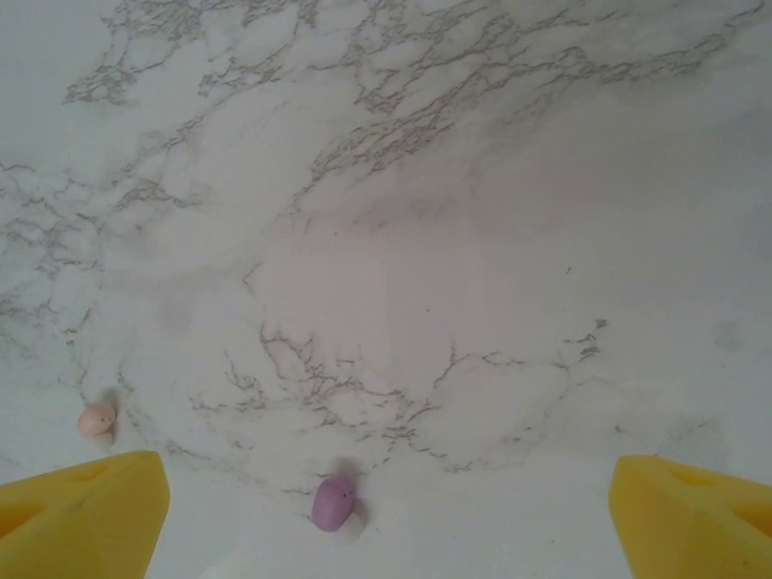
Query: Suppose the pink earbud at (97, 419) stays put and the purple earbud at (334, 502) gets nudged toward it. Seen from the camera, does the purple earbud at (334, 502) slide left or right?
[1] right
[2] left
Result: 2
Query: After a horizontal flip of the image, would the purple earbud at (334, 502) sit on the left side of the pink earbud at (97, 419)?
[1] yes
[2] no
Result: 1
